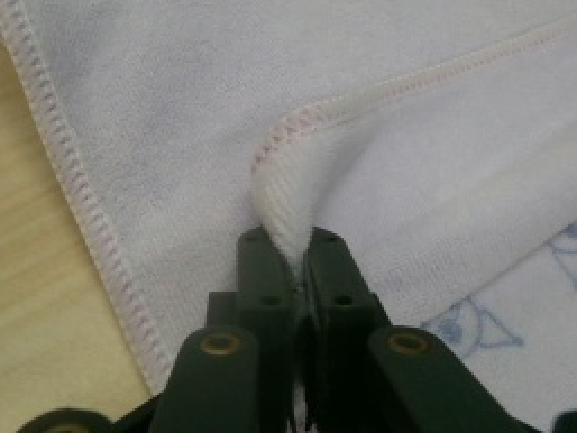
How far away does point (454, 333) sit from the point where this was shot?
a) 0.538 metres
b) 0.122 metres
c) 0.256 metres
b

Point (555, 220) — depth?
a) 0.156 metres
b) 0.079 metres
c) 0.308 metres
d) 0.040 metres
a

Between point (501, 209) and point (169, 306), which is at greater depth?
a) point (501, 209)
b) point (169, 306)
a

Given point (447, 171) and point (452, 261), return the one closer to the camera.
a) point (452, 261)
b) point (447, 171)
a

